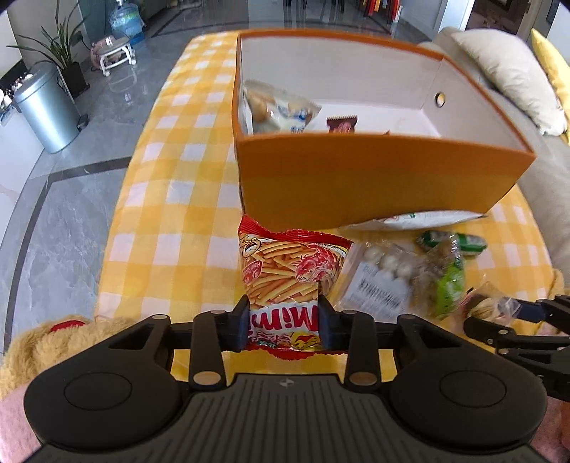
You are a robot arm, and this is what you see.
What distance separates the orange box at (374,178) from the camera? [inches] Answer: 7.3 in
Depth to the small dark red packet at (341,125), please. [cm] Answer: 27.3 cm
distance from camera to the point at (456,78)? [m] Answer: 0.261 m
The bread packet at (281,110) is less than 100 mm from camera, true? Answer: Nope
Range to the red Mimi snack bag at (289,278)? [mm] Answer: 137 mm
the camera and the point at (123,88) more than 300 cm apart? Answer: Nope
